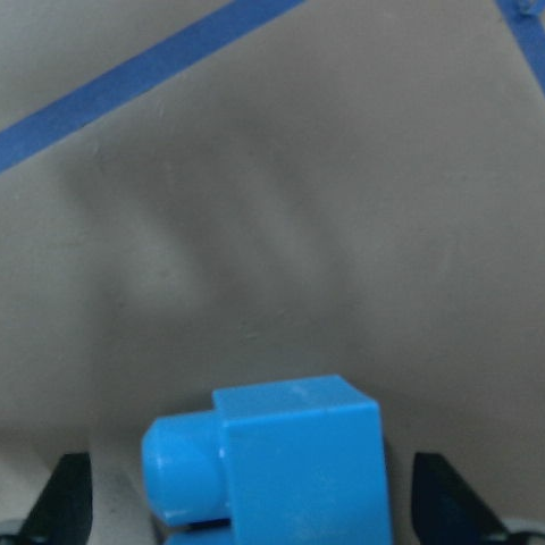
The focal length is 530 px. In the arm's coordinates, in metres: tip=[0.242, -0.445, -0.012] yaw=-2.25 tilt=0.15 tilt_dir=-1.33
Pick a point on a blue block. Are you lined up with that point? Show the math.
Blue block: at (285, 460)
Spot straight below the gripper: (255, 463)
Offset right in the picture ~ 0.001 m
Offset up in the picture ~ 0.014 m
Picture right, in the arm's axes = (cos(yaw), sin(yaw)) = (cos(-2.25), sin(-2.25)) = (-0.628, -0.778)
Picture up, in the arm's axes = (-sin(yaw), cos(yaw)) = (0.778, -0.628)
Move = offset right * picture right + offset up * picture up = 0.001 * (-0.628, -0.778) + 0.014 * (0.778, -0.628) = (0.010, -0.010) m
Goal = tip + move = (0.242, -0.445) + (0.010, -0.010) = (0.252, -0.455) m
Distance to move = sqrt(0.010**2 + (-0.010)**2) = 0.014 m
Lined up (within 0.02 m)? 0.014 < 0.02, so yes
